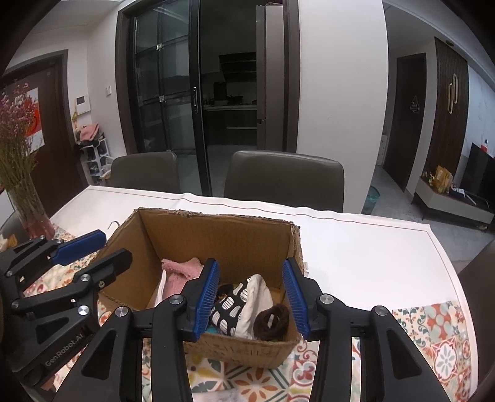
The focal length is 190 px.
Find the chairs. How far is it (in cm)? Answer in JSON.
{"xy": [285, 179], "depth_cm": 56.4}
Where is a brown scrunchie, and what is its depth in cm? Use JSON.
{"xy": [272, 322], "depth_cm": 18.6}
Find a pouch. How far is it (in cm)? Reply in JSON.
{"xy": [238, 305], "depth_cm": 20.3}
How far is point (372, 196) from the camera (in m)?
1.464
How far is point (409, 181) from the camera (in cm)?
193.3
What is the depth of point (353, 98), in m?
0.906
